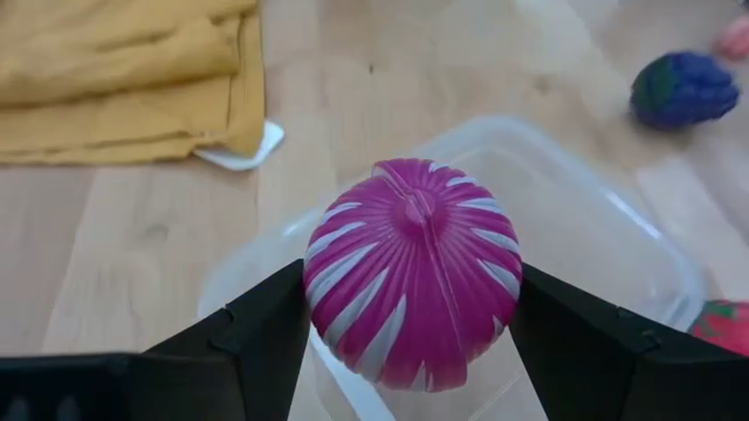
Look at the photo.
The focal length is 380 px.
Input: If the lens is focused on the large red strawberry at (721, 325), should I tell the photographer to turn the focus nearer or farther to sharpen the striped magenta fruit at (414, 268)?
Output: nearer
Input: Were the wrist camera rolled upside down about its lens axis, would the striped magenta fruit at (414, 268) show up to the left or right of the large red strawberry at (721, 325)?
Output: right
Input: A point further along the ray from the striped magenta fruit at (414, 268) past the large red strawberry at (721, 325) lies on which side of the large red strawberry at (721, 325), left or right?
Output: right
